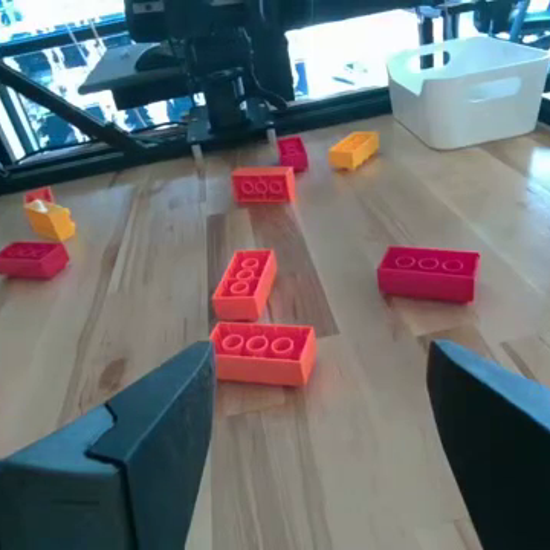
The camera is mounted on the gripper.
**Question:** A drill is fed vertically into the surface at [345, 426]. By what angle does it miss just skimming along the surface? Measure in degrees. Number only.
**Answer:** 90

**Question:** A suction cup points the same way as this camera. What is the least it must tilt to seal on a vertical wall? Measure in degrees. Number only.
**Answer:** 32

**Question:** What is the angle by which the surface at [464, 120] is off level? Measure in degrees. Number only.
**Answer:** 84

